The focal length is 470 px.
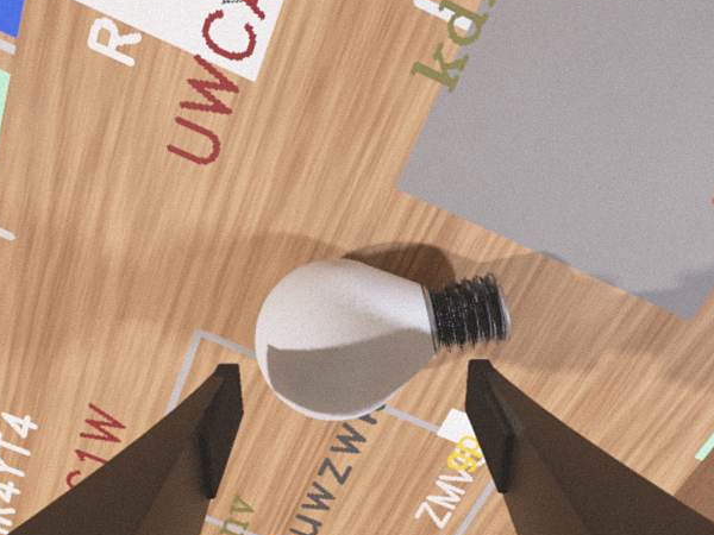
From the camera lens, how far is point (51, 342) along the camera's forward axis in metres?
0.205

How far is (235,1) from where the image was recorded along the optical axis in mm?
163

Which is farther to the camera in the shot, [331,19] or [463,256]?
[463,256]

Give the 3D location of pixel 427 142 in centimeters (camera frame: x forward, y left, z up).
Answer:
(17.4, -2.6, 4.7)

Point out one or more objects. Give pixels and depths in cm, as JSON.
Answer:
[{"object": "bulb", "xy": [367, 333], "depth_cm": 14.2}]

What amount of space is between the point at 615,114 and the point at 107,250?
0.203 meters

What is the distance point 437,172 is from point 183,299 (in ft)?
0.382

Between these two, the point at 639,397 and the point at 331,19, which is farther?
the point at 639,397

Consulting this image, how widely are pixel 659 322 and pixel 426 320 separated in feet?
0.356

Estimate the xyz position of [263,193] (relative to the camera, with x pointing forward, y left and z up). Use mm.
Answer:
(182, 37, 29)

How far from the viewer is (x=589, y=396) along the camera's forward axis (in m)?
0.202

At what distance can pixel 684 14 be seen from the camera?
0.159 m

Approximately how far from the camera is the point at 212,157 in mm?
179

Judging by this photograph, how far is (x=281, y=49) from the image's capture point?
0.167 meters

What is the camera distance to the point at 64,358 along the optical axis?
0.207m

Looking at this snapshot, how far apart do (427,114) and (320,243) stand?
2.50 inches

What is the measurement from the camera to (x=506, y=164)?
0.575 feet

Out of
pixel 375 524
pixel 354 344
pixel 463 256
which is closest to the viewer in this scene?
pixel 354 344
